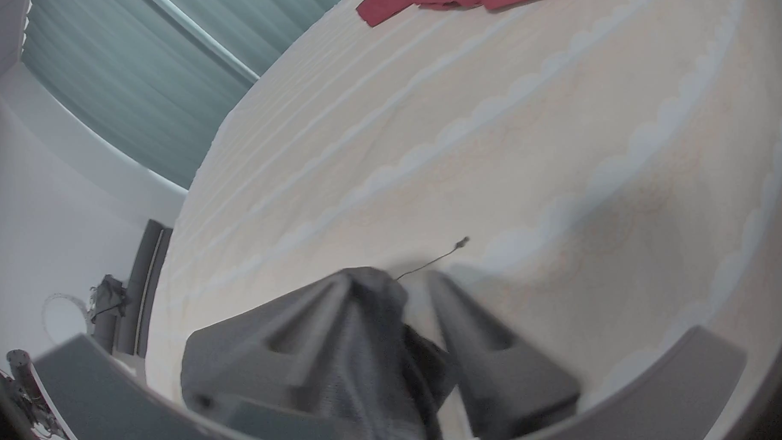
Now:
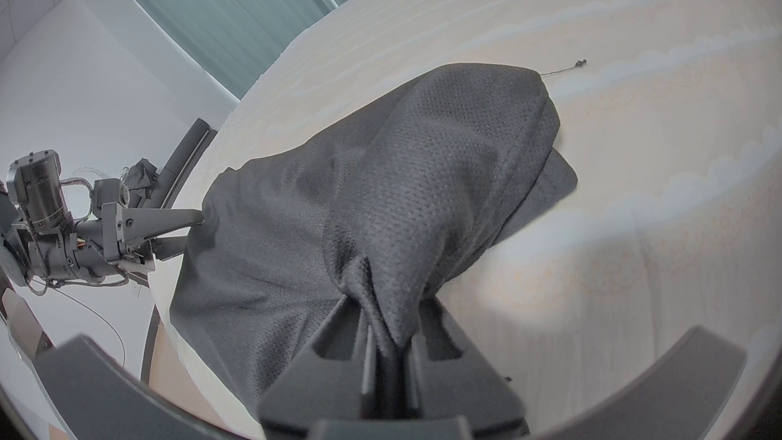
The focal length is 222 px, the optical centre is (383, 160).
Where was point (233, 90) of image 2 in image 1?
[176, 181]
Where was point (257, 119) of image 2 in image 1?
[197, 246]
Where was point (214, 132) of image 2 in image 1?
[168, 232]
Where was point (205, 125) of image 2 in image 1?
[157, 225]
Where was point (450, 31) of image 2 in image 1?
[335, 165]
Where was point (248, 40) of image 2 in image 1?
[179, 129]
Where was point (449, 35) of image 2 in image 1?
[334, 174]
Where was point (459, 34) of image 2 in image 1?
[342, 174]
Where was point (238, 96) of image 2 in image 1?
[184, 186]
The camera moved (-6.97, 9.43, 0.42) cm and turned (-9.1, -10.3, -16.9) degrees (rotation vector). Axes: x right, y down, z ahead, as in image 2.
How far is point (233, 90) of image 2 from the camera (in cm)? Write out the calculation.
In image 1: (176, 181)
Lens distortion: too large to triangulate
Depth by eye ≈ 211.0 cm
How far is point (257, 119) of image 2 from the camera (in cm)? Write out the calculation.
In image 1: (197, 246)
Lens distortion: too large to triangulate
Depth by eye ≈ 43.4 cm
